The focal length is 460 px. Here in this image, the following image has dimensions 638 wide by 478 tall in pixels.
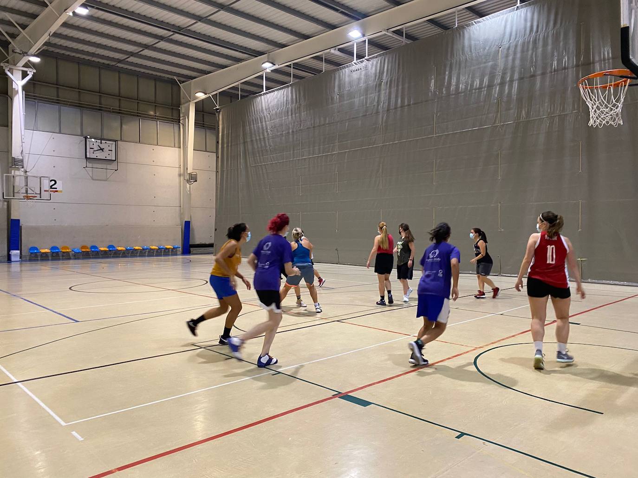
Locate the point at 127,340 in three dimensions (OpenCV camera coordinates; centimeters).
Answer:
(-278, 148, 675)

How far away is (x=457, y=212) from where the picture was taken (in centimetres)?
1705

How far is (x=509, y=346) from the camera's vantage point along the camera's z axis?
20.5ft

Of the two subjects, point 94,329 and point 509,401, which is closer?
point 509,401

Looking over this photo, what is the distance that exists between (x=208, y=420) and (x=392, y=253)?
6.79m

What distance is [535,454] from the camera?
10.7 feet

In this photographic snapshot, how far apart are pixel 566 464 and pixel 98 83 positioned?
1162 inches

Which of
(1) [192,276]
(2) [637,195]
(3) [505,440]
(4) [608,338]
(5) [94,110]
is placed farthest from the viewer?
(5) [94,110]

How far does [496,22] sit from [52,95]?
883 inches

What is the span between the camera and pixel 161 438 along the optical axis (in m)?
3.53

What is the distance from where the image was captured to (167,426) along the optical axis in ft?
12.3

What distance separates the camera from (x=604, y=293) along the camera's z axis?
1175 cm

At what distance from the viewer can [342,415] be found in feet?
13.1

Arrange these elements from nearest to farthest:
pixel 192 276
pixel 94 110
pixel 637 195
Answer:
1. pixel 637 195
2. pixel 192 276
3. pixel 94 110

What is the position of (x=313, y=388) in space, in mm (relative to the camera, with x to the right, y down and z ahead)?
(-53, 1501, 4645)

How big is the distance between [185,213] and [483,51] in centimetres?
2041

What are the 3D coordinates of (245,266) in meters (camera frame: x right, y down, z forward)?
(-3.24, 1.22, 20.59)

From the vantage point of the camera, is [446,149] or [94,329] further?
[446,149]

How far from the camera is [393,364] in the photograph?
5.49 metres

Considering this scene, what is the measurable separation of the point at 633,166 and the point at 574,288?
3997 mm

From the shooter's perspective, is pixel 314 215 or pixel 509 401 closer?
pixel 509 401

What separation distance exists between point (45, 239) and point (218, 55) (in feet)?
44.3

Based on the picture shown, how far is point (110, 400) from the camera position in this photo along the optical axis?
4332 millimetres
